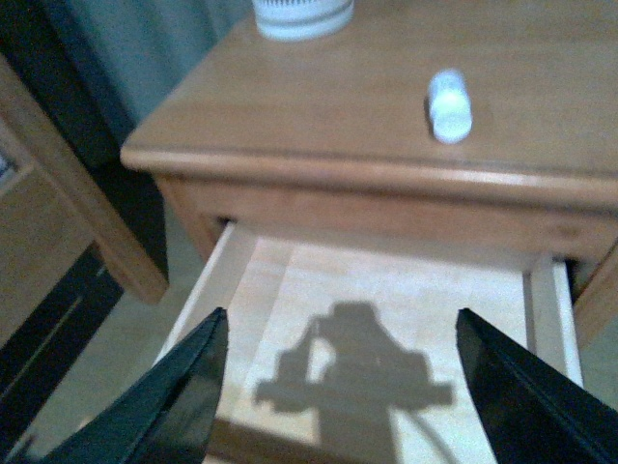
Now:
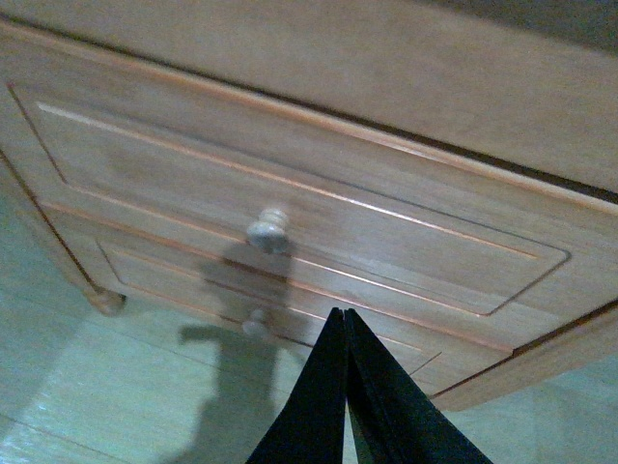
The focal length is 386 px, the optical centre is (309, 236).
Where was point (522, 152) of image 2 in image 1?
[489, 241]
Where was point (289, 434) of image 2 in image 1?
on the gripper
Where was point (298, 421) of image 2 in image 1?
on the gripper
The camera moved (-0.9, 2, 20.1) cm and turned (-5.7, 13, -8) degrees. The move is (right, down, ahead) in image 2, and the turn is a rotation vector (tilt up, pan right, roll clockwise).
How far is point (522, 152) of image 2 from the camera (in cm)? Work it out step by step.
In image 1: (489, 241)
Lens distortion: small
With the camera's turn undone = (489, 241) rotated by (5.7, -13, 8) degrees = (392, 221)
Shift in x = 392 − 522 = -130 px
Pixels from centre = 392 − 309 = 83 px
Depth = (focal length × move right − pixels from centre × move ahead) / shift = (386 × (-0.9) − 83 × 20.1) / (-130) = (-347.4 − 1668.3) / (-130) = -2015.7 / (-130) = 15.5 cm
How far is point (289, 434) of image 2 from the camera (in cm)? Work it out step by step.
In image 1: it moves with the camera, so can't triangulate
Depth by eye ≈ 6.0 cm
